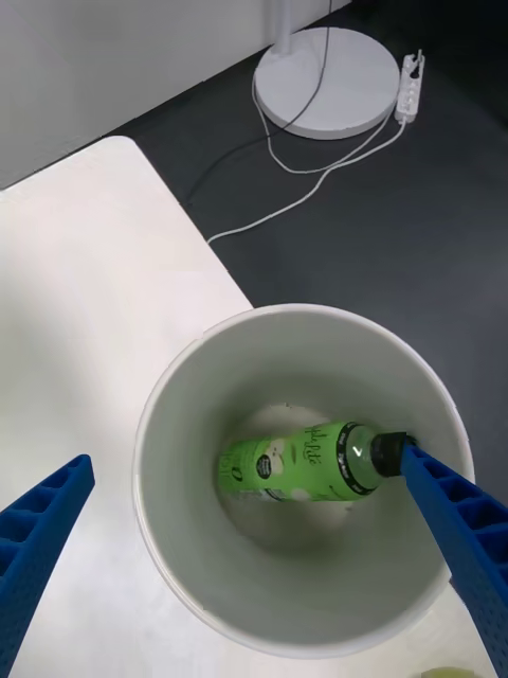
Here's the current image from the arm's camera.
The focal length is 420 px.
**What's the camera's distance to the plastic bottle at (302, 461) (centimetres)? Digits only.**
32.6

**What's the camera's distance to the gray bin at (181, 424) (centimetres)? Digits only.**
32.7

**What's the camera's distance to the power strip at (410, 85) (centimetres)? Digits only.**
162.0

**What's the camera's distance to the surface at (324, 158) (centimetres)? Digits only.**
156.5

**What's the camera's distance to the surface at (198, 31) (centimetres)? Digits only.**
154.9

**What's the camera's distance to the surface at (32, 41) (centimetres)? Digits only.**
125.1

